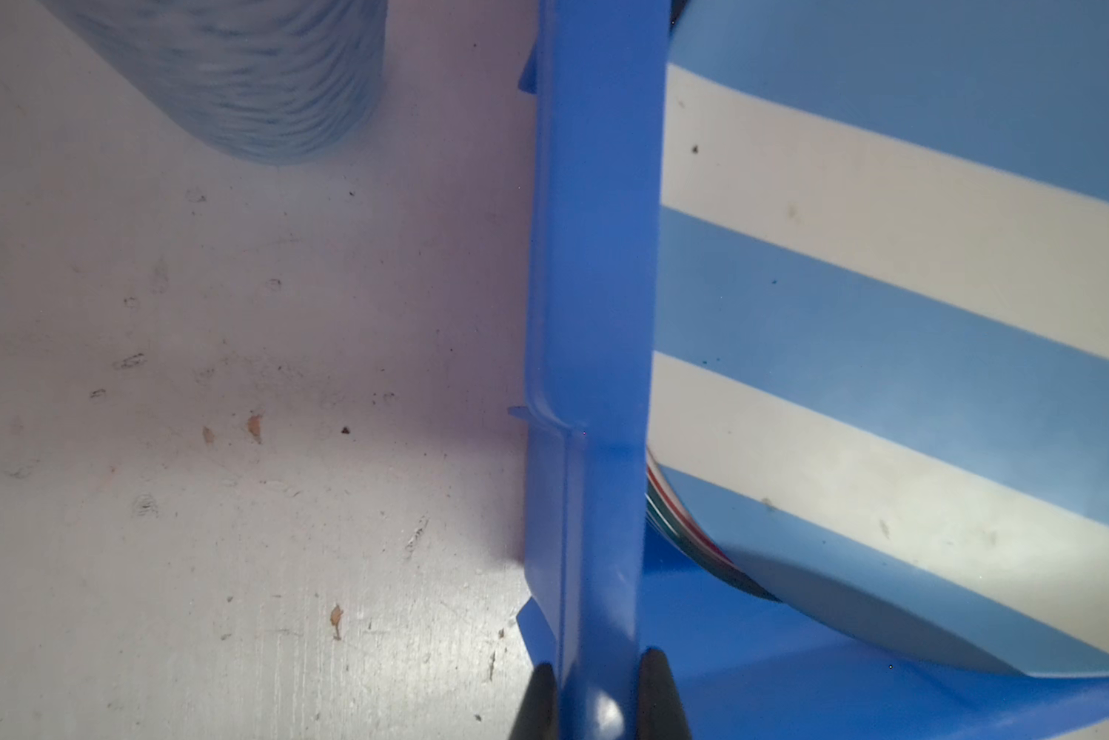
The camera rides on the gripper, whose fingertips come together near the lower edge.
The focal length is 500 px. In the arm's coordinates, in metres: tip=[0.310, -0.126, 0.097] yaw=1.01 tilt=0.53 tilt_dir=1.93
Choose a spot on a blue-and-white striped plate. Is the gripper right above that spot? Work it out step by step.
Blue-and-white striped plate: pixel (964, 385)
Spot straight below the gripper: (560, 701)
Offset right in the image ≈ 0.095 m
Offset up in the image ≈ 0.056 m
Image right, in the arm's axes = (cos(yaw), sin(yaw)) = (cos(1.01), sin(1.01)) = (0.532, 0.847)
Image up, in the arm's axes = (-sin(yaw), cos(yaw)) = (-0.847, 0.532)
Move = offset right × image right + offset up × image up = 0.095 × (0.532, 0.847) + 0.056 × (-0.847, 0.532) = (0.003, 0.110) m
New position = tip + move = (0.310, -0.126) + (0.003, 0.110) = (0.313, -0.016) m
Distance to move = √(0.003² + 0.110²) = 0.110 m
Lined up (within 0.02 m)? 0.110 ≥ 0.02, so no
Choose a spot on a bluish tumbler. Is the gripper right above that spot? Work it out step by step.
Bluish tumbler: pixel (253, 55)
Spot straight below the gripper: (560, 701)
Offset right in the image ≈ -0.052 m
Offset up in the image ≈ 0.113 m
Image right, in the arm's axes = (cos(yaw), sin(yaw)) = (cos(1.01), sin(1.01)) = (0.532, 0.847)
Image up, in the arm's axes = (-sin(yaw), cos(yaw)) = (-0.847, 0.532)
Move = offset right × image right + offset up × image up = -0.052 × (0.532, 0.847) + 0.113 × (-0.847, 0.532) = (-0.123, 0.016) m
New position = tip + move = (0.310, -0.126) + (-0.123, 0.016) = (0.187, -0.110) m
Distance to move = √((-0.123)² + 0.016²) = 0.124 m
Lined up (within 0.02 m)? 0.124 ≥ 0.02, so no
